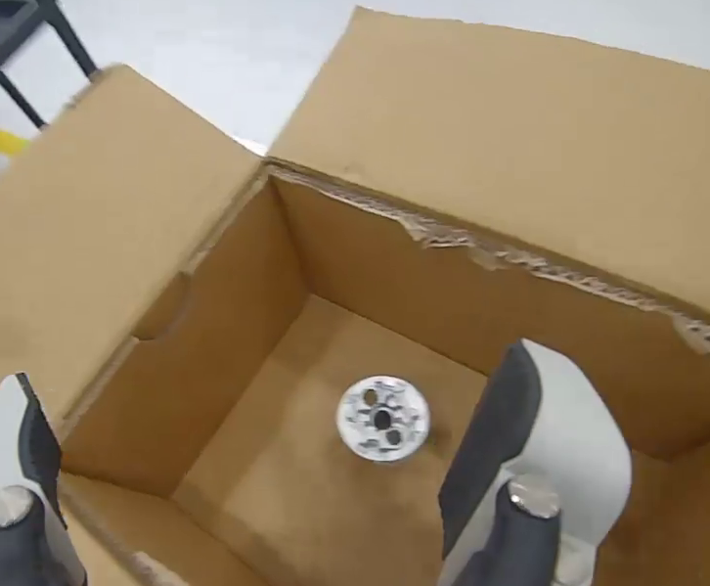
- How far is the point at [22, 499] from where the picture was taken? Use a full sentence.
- From the lens, the point at [22, 499] is about 0.072 m away.
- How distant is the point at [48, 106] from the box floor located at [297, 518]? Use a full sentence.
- The distance from the box floor located at [297, 518] to the point at [48, 106] is 2.025 m.
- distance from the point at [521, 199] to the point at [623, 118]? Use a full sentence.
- The actual distance between the point at [521, 199] and the point at [623, 118] is close to 0.067 m.
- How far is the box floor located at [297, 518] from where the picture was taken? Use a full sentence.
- The camera is separated from the box floor located at [297, 518] by 0.340 m.
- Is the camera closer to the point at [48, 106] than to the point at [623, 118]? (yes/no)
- no
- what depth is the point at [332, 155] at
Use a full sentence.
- The point at [332, 155] appears at a camera distance of 0.297 m.
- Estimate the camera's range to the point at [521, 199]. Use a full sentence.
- Looking through the camera, the point at [521, 199] is about 0.257 m away.
